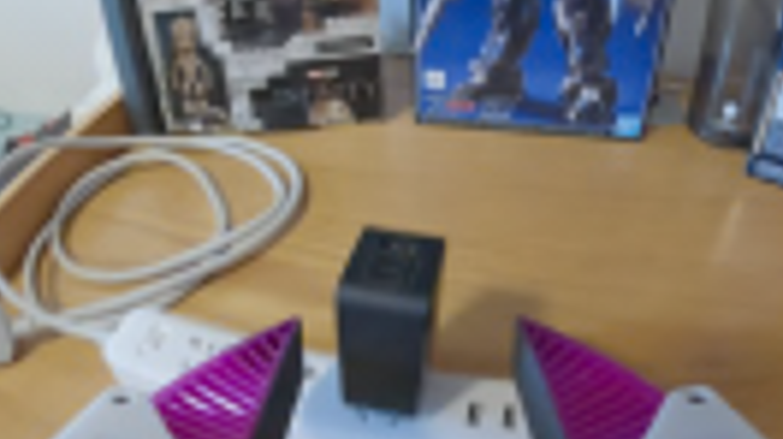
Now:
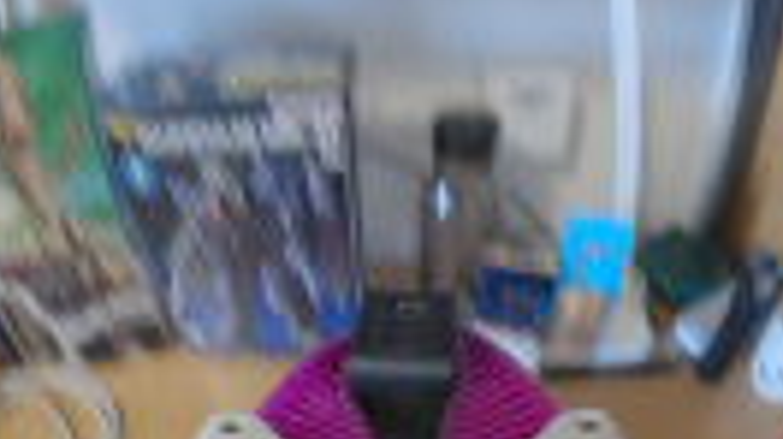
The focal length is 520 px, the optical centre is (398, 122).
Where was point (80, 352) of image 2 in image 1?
[256, 104]
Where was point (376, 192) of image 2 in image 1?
out of view
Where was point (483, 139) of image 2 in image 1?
out of view
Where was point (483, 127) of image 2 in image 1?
out of view
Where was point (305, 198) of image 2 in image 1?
out of view
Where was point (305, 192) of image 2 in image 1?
out of view
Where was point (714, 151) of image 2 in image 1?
out of view
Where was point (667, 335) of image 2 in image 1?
out of view
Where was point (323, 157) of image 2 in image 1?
out of view
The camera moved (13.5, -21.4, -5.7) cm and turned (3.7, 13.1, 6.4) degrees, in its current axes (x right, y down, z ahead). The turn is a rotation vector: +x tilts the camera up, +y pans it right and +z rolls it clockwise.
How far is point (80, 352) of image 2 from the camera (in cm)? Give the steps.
Same point in image 1: (256, 104)
Lens distortion: too large to triangulate
Estimated depth ≈ 43.7 cm
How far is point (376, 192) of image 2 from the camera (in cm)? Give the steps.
Same point in image 1: out of view, so can't triangulate
Estimated depth ≈ 58.7 cm
